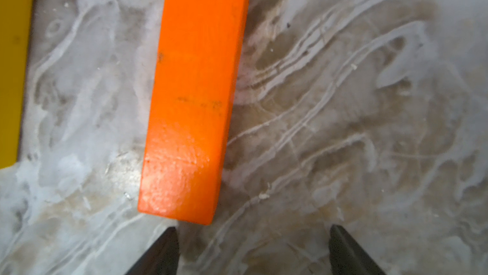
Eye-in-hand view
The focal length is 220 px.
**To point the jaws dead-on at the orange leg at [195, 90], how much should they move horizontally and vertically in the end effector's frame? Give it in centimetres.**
Left: 2.3 centimetres, then up: 6.0 centimetres.

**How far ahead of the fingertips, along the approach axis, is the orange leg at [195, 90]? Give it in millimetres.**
Around 12 millimetres.

